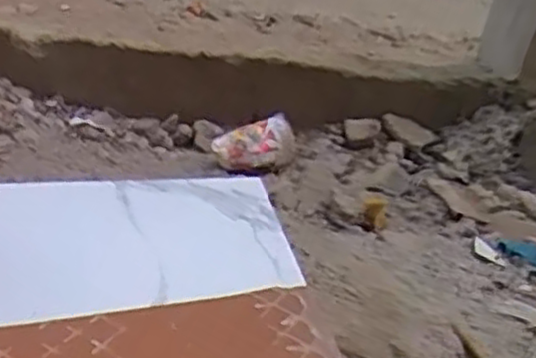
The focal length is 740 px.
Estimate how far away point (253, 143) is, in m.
0.920
